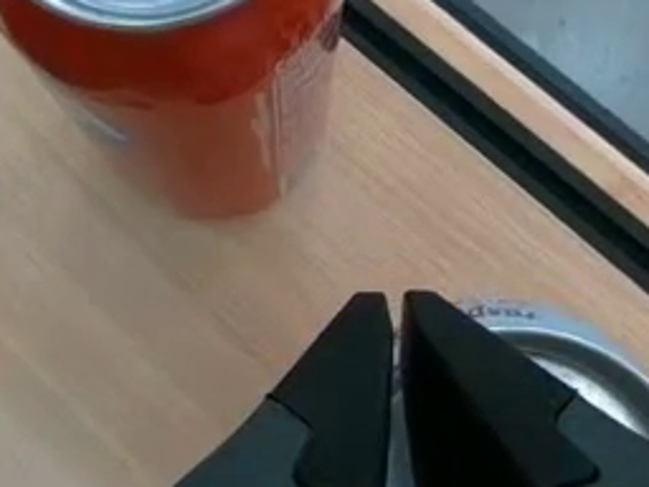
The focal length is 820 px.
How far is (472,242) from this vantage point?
0.238m

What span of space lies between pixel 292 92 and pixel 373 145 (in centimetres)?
8.8

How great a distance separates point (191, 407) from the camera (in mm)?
229

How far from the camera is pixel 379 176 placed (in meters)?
0.241

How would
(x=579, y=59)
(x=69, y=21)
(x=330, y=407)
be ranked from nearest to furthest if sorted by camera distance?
(x=330, y=407), (x=69, y=21), (x=579, y=59)

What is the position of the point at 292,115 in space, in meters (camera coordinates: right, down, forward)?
(-0.007, -0.027, 0.171)

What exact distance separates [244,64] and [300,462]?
0.082m

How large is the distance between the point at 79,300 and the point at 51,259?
1.4cm

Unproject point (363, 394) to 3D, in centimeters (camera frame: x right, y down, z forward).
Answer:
(0.4, 1.4, 7.7)

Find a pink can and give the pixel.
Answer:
(556, 361)

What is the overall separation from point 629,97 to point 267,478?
1202 millimetres

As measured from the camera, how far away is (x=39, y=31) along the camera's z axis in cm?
12.6

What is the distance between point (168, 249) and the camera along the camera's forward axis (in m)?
0.236

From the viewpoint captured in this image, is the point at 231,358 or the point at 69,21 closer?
the point at 69,21

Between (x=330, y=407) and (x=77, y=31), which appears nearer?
(x=330, y=407)

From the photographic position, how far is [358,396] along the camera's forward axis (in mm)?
76

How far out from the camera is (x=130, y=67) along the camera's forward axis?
0.127 metres

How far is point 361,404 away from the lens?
0.075 metres
